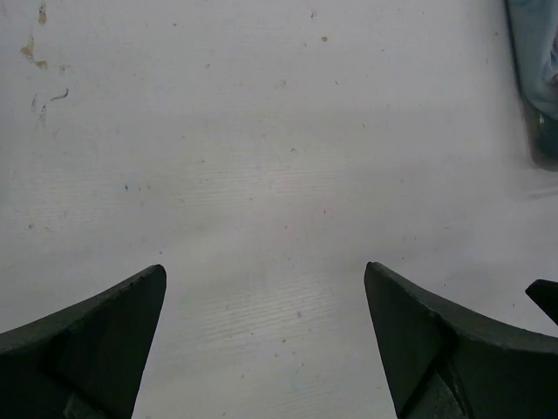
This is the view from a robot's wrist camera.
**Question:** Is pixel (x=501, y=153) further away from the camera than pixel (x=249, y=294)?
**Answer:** yes

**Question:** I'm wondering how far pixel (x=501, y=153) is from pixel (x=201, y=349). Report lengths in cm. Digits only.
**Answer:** 42.2

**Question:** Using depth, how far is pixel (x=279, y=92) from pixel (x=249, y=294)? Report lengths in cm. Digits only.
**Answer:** 20.0

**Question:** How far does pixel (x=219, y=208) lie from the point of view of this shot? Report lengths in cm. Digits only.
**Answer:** 31.6

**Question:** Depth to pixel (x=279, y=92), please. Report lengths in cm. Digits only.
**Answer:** 33.8

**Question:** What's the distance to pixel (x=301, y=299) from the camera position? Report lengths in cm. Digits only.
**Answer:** 33.8

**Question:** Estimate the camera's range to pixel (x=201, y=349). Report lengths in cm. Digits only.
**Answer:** 30.6

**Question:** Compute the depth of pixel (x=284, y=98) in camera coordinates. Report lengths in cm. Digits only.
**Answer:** 34.0

